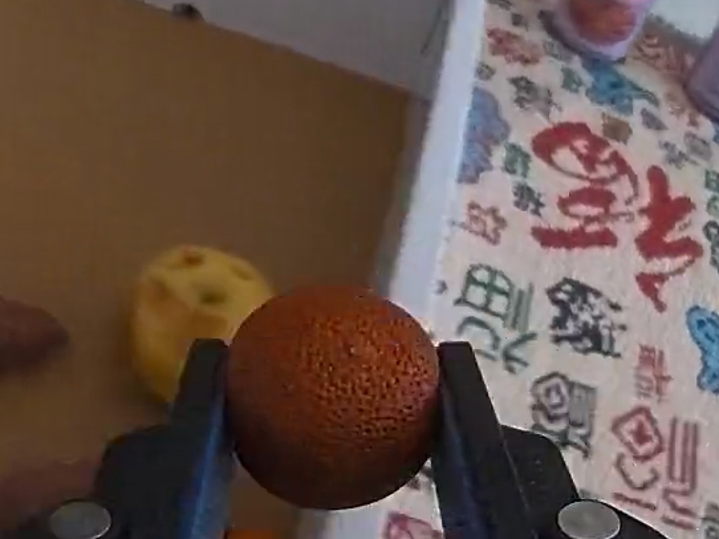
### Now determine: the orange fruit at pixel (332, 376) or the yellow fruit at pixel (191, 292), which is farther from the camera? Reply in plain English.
Given the orange fruit at pixel (332, 376) and the yellow fruit at pixel (191, 292), the farther one from the lens is the yellow fruit.

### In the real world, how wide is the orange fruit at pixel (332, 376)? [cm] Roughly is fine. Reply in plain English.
Measured across, the orange fruit at pixel (332, 376) comes to 3 centimeters.

